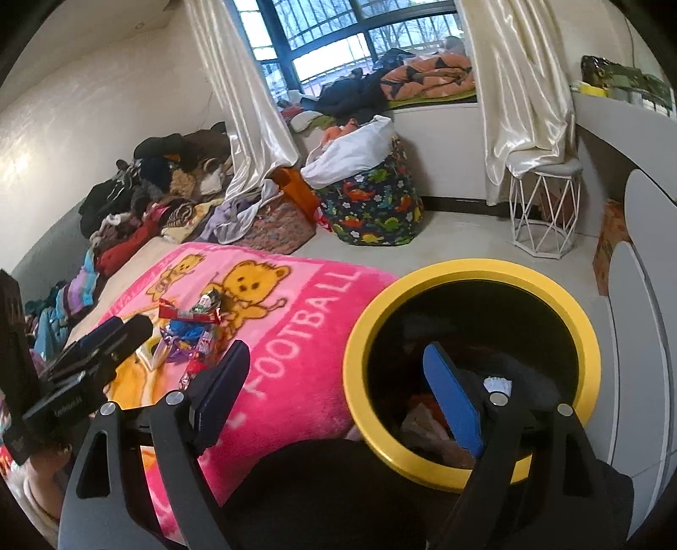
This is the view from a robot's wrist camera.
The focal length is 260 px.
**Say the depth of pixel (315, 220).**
~1.77 metres

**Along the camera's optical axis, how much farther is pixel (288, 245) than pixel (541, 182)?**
~0.79 metres

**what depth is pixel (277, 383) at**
~0.28 metres

